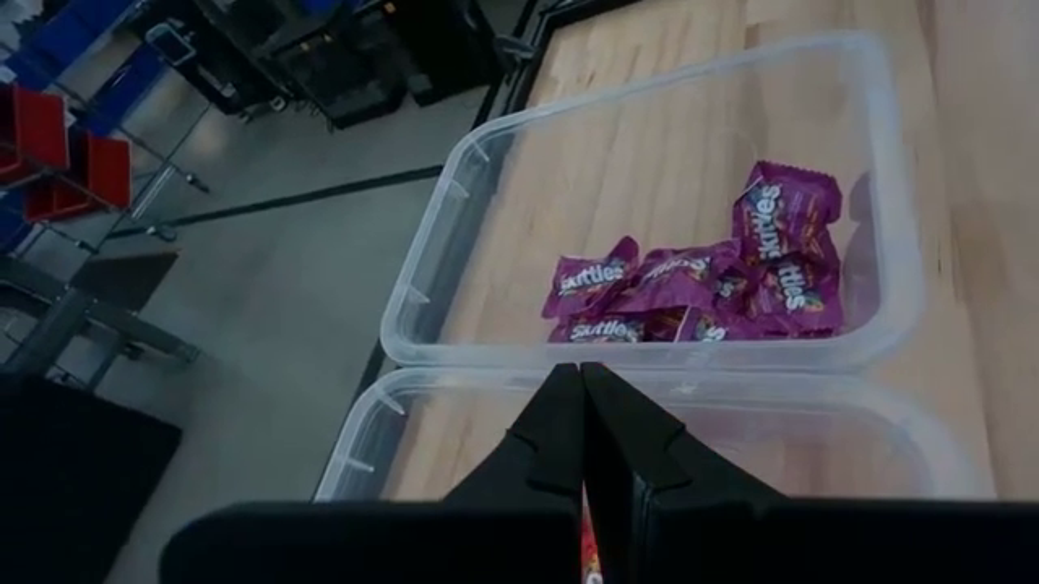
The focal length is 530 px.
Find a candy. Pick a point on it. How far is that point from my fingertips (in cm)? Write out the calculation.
Where the fingertips would meet: at (571, 388), depth ~ 11.0 cm
Candy: at (590, 281), depth ~ 39.8 cm
Forward = object depth - fingertip depth = 39.8 - 11.0 = 28.8 cm
Right of the fingertips ~ 4.1 cm
Down from the fingertips ~ -3.0 cm
Total distance = sqrt(forward**2 + right**2 + down**2) = sqrt(28.8**2 + 4.1**2 + (-3.0)**2) = 29.2 cm
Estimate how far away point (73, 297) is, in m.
2.029
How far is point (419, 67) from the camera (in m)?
2.503
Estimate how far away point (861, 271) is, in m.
0.333
